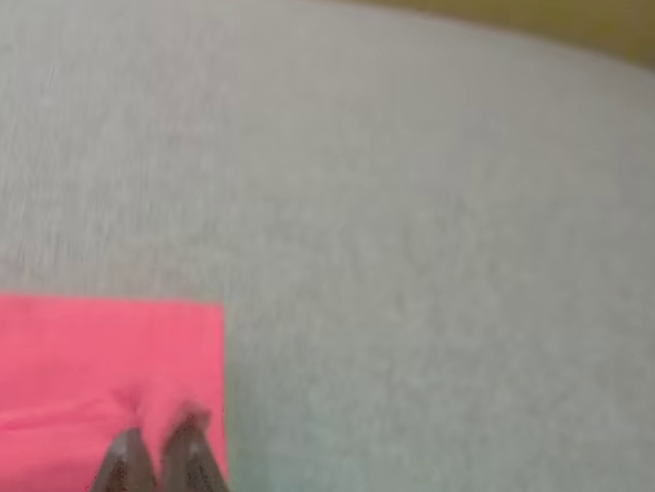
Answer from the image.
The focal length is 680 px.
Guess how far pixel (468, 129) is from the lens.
Around 30.4cm
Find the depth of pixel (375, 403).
Around 19.6cm
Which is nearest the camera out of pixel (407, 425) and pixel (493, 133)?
Pixel (407, 425)
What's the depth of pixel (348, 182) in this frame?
Around 25.5cm
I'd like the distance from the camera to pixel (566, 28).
Around 49.2cm
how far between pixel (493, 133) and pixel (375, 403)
Around 15.0cm
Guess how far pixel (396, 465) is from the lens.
Around 18.6cm
